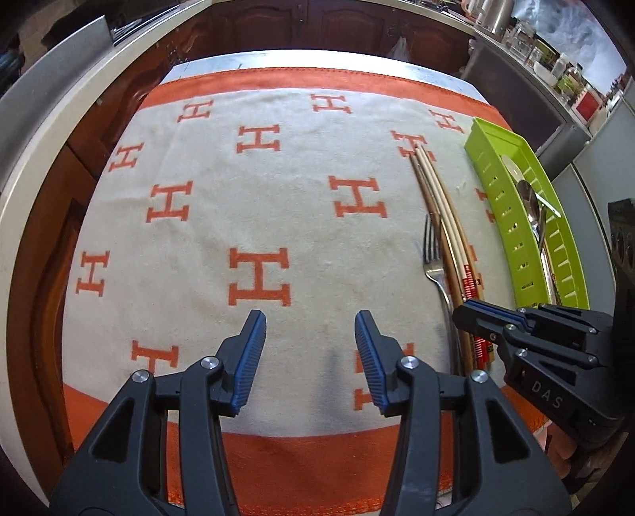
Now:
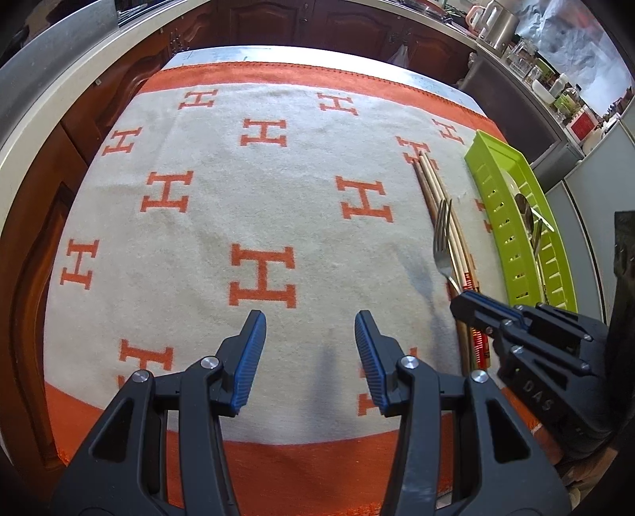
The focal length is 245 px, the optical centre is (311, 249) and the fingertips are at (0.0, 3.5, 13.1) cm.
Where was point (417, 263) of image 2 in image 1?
[412, 257]
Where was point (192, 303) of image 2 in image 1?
[195, 305]
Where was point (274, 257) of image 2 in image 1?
[269, 258]
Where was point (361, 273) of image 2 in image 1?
[355, 269]
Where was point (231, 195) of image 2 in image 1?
[228, 202]
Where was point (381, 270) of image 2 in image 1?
[375, 265]
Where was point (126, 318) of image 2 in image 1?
[135, 321]
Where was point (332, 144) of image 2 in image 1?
[324, 144]
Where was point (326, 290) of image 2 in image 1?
[320, 287]
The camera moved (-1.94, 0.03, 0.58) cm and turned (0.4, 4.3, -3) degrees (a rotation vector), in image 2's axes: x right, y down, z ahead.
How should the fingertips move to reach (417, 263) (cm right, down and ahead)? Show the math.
Same point in image 1: (412, 257)
Lens distortion: small
Corrected for the turn = (412, 257) rotated by (-0.4, -4.3, 3) degrees = (391, 263)
Shift in x = 391 - 417 = -26 px
Pixels from centre = 391 - 311 = 80 px
Depth = (focal length × move right - pixels from centre × move ahead) / shift = (245 × (-1.94) - 80 × 0.58) / (-26) = (-475.3 - 46.4) / (-26) = -521.7 / (-26) = 20.1 cm
Right of the camera ≈ 9.3 cm
Down from the camera ≈ 1.2 cm
Offset = (right, down, depth) - fingertips = (9.3, 1.2, 20.1) - (0.0, 3.5, 13.1) = (9.3, -2.3, 7.0) cm
If I closed now, would that point be between the fingertips? no
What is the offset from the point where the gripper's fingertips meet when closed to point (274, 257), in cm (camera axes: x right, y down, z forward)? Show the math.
Same point in image 1: (269, 258)
Lens distortion: small
Corrected for the turn = (269, 258) rotated by (-0.4, -4.3, 3) degrees = (249, 257)
Shift in x = 249 - 274 = -25 px
Pixels from centre = 249 - 311 = -62 px
Depth = (focal length × move right - pixels from centre × move ahead) / shift = (245 × (-1.94) - (-62) × 0.58) / (-25) = (-475.3 - (-35.96)) / (-25) = -439.34 / (-25) = 17.6 cm
Right of the camera = (x - centre x) × depth / focal length = (274 - 311) × 17.6 / 245 = -2.7 cm
Down from the camera = (y - centre y) × depth / focal length = (257 - 249) × 17.6 / 245 = 0.6 cm
Offset = (right, down, depth) - fingertips = (-2.7, 0.6, 17.6) - (0.0, 3.5, 13.1) = (-2.7, -2.9, 4.5) cm
If I closed now, would that point be between the fingertips? no
